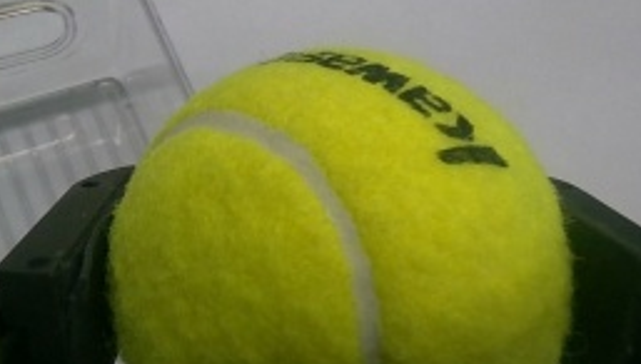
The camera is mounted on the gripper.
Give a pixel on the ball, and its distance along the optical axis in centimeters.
(340, 277), 4.8 centimetres

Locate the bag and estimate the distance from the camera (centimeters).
I don't see any bag in this image.

